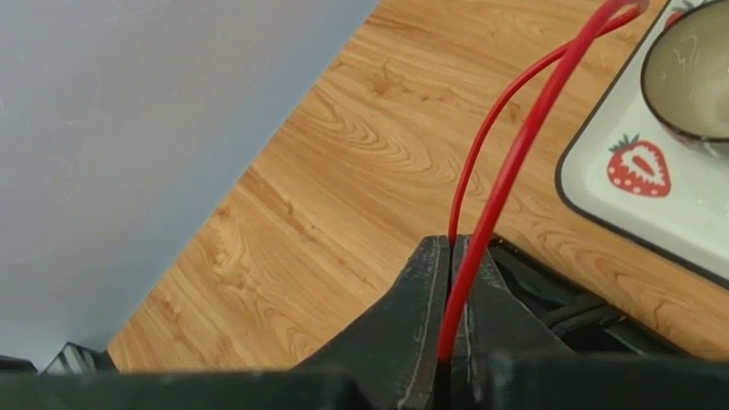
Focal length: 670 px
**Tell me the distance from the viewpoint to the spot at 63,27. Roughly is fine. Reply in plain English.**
It's 707 mm away.

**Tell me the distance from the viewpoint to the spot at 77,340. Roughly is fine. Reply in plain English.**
It's 866 mm away.

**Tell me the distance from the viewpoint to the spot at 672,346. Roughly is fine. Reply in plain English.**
It's 409 mm away.

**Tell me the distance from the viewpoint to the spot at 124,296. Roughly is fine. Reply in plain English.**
It's 872 mm away.

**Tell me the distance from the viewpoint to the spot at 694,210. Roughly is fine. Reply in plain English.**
It's 467 mm away.

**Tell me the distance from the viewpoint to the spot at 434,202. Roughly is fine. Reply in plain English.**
It's 627 mm away.

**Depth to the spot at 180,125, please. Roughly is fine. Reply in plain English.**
814 mm from the camera.

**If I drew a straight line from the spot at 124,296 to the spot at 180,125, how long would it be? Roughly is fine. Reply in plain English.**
My estimate is 229 mm.

